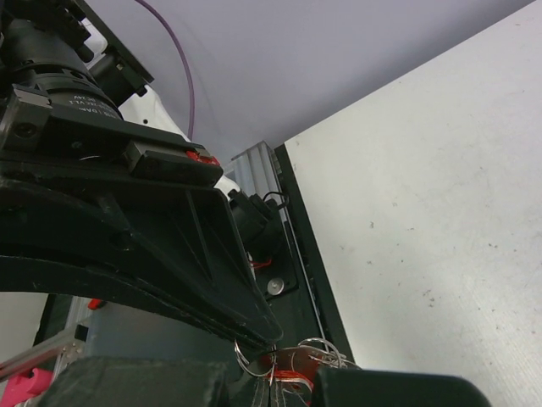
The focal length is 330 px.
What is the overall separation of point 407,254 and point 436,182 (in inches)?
4.46

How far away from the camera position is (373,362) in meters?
0.379

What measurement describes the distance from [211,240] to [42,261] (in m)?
0.064

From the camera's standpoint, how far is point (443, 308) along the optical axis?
37.6 cm

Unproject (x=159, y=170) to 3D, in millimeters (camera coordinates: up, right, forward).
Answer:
(13, -43, 130)

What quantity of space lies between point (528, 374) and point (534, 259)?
11.7cm

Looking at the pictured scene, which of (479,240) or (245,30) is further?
(245,30)

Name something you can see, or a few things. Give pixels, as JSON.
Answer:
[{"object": "ring", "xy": [251, 365]}]

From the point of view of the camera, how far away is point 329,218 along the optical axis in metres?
0.514

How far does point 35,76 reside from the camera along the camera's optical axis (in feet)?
0.470

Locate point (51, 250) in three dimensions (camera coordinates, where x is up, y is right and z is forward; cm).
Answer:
(-1.6, -7.3, 11.0)

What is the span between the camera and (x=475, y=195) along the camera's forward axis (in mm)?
422

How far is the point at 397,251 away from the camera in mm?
439

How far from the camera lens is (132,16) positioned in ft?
1.590

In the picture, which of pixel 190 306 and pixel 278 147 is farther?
pixel 278 147

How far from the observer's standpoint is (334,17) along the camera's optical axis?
1.743 ft

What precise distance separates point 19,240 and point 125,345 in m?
0.534
